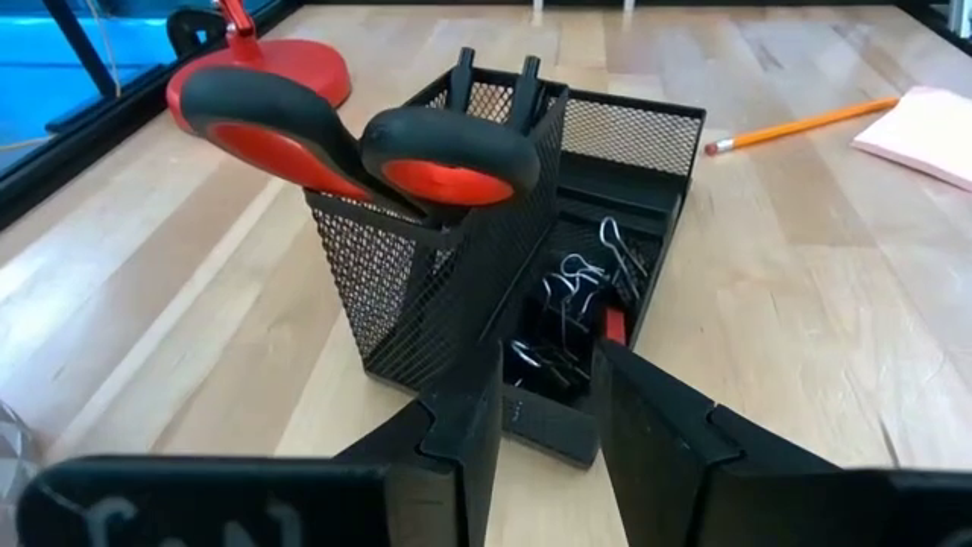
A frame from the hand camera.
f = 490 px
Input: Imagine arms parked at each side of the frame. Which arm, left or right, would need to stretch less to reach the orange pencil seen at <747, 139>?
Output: Right.
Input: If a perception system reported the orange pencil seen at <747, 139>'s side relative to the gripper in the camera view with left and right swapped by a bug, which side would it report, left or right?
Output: Left.
